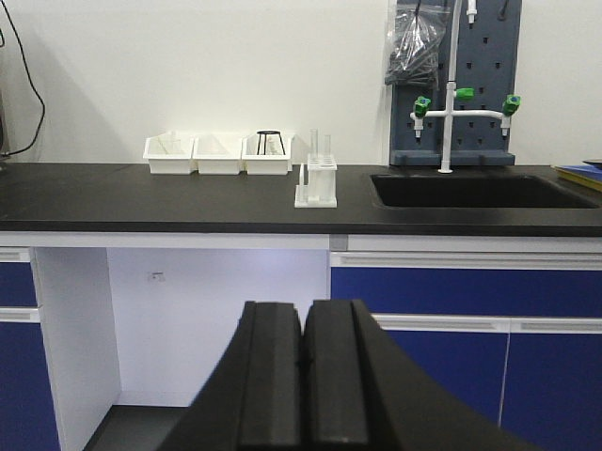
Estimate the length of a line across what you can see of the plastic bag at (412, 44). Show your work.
Actual size ≈ 15.1 cm
Edges: (390, 42), (438, 47)
Apparent size = √((438 − 390)² + (47 − 42)²) = 48 px
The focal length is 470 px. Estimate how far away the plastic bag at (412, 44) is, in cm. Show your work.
Distance from the camera = focal length × actual size ÷ apparent size = 470 × 15.1 ÷ 48 = 147.9 cm
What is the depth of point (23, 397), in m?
1.127
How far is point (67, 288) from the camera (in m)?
1.174
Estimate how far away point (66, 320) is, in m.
1.174
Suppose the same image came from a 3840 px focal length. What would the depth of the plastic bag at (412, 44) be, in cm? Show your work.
Distance from the camera = focal length × actual size ÷ apparent size = 3840 × 15.1 ÷ 48 = 1208.0 cm
